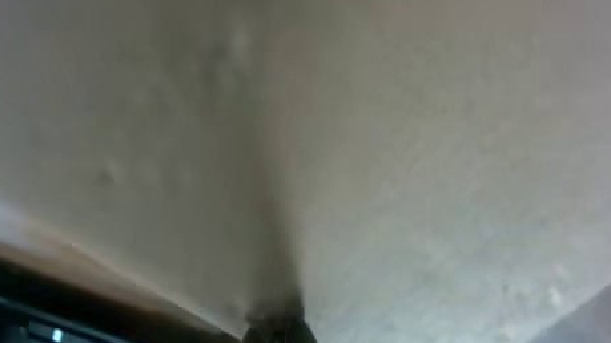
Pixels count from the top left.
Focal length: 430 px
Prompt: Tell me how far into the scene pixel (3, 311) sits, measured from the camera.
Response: 10.1 in

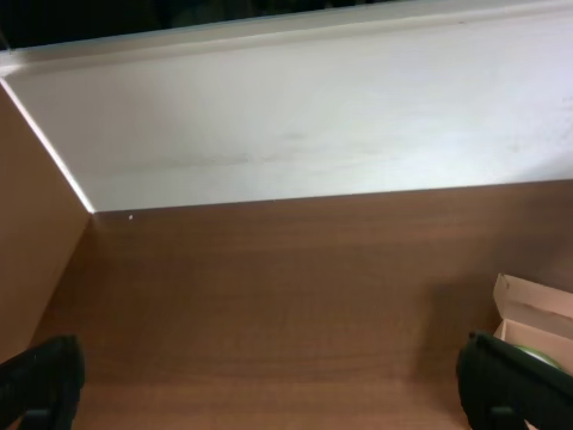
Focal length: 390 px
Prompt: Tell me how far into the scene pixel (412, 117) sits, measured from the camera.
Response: 30.0 in

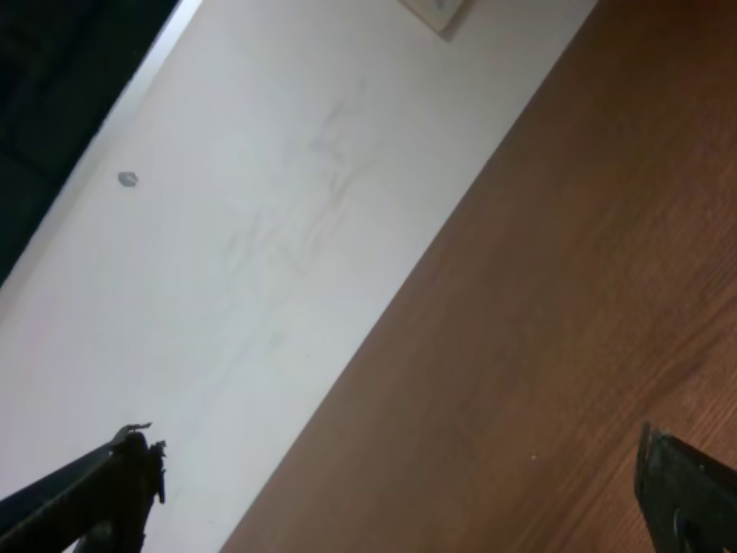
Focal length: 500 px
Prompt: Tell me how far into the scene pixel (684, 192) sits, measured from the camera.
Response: 12.3 in

